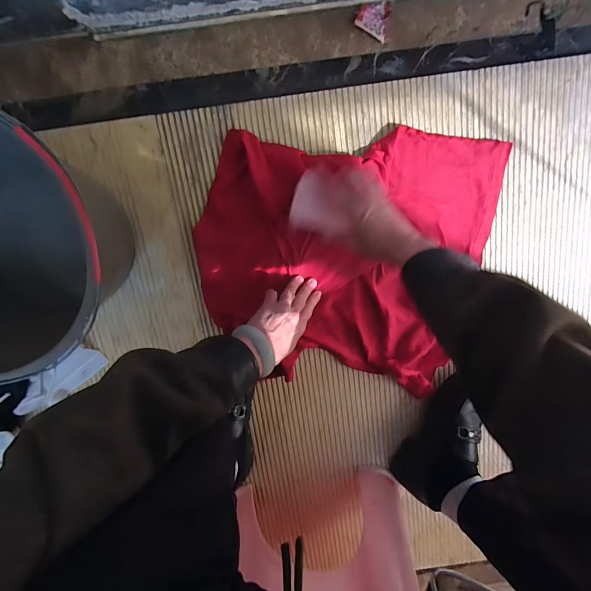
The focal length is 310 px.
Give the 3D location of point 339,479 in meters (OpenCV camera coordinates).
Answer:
(0.079, 0.330, 0.565)

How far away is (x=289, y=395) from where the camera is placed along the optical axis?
521 millimetres

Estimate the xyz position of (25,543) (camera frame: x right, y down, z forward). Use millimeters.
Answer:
(-133, 122, 154)

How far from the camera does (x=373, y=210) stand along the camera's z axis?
37.0cm

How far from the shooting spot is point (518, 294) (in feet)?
0.810

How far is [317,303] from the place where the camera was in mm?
474

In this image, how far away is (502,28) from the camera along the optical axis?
0.448 metres

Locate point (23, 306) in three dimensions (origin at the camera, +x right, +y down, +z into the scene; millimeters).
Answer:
(-392, 16, 454)

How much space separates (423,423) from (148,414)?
44.6 centimetres

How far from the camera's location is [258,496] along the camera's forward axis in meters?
0.564

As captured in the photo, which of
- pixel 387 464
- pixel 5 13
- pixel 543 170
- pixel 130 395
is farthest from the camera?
pixel 387 464

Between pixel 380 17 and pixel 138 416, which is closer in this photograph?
pixel 138 416

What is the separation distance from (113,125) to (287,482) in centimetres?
62.8

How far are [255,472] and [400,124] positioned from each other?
0.602 meters

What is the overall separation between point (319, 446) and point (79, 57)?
2.255 ft

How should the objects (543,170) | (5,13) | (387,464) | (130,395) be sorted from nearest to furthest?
(130,395), (5,13), (543,170), (387,464)

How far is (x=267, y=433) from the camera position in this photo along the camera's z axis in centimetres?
53.3

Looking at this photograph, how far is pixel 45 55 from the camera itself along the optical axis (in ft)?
1.412

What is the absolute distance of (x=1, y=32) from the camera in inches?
15.63

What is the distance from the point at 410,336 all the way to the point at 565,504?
311 mm

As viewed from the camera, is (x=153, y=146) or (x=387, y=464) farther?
(x=387, y=464)

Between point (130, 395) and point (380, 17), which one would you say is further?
point (380, 17)

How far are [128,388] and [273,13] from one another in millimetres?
502
